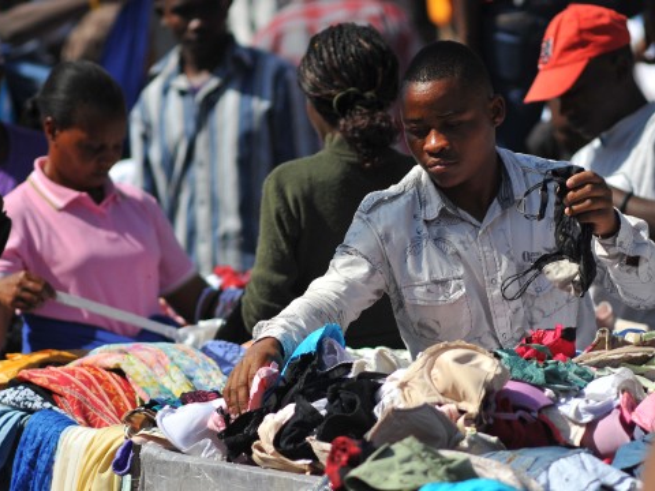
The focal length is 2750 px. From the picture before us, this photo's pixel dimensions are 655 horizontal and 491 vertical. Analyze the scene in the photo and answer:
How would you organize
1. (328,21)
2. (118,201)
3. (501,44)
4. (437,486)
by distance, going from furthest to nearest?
(328,21) → (501,44) → (118,201) → (437,486)

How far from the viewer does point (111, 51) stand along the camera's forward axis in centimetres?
1666

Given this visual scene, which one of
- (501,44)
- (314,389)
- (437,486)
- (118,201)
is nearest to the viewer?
(437,486)

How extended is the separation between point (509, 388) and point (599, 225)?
842mm

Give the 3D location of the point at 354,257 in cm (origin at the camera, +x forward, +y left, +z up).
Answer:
(824, -8, -3)

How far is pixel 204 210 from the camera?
601 inches

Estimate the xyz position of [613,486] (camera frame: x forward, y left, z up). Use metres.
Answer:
(6.34, -0.66, -0.55)

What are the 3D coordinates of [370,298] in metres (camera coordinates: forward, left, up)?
(8.33, -0.13, -0.16)

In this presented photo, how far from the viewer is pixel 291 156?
1503cm

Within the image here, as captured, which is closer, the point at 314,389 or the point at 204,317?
the point at 314,389

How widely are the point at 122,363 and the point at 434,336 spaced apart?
1408mm

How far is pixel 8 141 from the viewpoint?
42.5 feet

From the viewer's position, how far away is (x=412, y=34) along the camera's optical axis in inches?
672

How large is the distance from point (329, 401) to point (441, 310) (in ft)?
3.57

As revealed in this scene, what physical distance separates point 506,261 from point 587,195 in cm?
64

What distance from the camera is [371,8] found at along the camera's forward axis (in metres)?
17.0

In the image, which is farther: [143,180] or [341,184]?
[143,180]

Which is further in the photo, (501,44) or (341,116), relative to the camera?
(501,44)

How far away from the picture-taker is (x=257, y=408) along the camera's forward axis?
7624 millimetres

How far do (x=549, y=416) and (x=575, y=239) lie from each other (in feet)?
3.72

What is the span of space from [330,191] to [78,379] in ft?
4.05

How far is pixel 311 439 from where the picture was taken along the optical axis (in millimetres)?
7003

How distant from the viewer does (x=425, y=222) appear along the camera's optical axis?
8.31 metres
